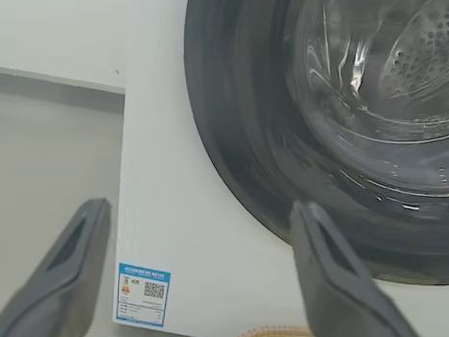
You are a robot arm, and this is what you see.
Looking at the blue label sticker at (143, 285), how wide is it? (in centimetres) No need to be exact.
6 centimetres
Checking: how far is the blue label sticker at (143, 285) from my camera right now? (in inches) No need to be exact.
23 inches
